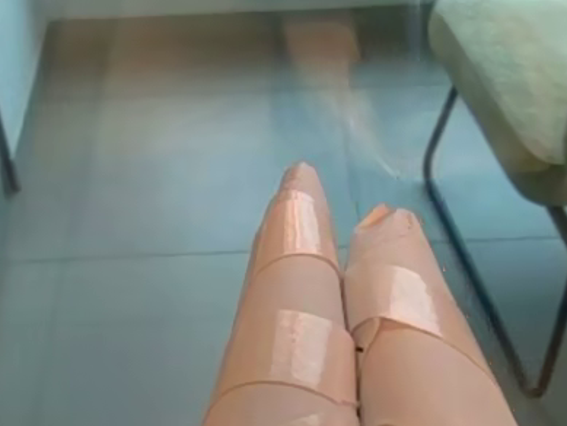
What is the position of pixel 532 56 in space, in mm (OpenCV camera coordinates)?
(217, -134, 846)

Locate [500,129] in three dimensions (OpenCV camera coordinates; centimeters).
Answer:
(20.1, -7.6, 89.5)

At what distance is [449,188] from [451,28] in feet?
0.575

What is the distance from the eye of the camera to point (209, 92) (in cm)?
85.5

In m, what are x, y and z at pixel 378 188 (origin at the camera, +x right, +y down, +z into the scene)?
(0.092, -0.021, 0.936)

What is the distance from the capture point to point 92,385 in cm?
110.3

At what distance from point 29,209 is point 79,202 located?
5.0cm

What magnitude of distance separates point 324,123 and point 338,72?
0.052m

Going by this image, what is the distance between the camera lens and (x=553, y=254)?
999 mm

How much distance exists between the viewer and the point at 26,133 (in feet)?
2.875

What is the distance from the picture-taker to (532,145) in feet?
2.972

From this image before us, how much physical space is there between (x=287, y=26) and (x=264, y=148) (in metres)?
0.128

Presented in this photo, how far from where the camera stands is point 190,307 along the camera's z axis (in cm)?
102.3

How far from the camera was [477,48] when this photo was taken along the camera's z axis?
0.840 m

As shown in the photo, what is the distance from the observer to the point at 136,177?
0.912 meters

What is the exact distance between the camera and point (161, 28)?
0.817 meters
